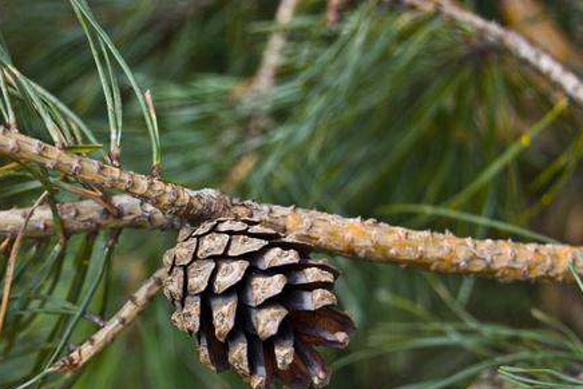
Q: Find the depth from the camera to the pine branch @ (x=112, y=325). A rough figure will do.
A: Roughly 12 inches.
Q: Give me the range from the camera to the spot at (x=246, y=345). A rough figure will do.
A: The camera is 11 inches from the spot at (x=246, y=345).
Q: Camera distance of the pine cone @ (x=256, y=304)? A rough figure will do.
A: It's roughly 11 inches from the lens.
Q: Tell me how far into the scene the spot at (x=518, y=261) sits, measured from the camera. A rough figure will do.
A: It's 13 inches away.
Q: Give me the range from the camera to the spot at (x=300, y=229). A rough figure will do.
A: Approximately 12 inches.
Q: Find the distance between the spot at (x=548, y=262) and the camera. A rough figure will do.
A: The depth is 13 inches.
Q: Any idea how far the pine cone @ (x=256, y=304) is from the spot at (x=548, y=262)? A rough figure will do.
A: Approximately 3 inches.
